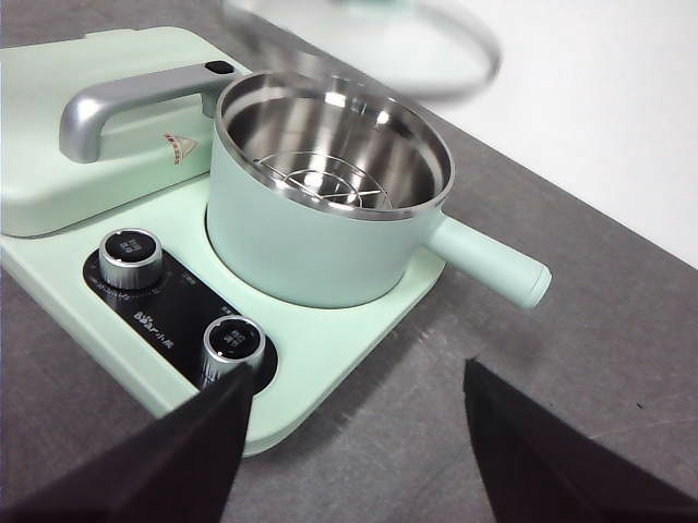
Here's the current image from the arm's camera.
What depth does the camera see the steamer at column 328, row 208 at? That's 264 millimeters.
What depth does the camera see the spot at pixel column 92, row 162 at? That's 304 millimeters.
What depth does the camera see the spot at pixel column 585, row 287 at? That's 528 millimeters.
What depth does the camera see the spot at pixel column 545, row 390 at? That's 407 millimeters.
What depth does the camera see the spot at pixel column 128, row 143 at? That's 321 millimeters.
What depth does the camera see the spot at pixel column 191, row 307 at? That's 292 millimeters.
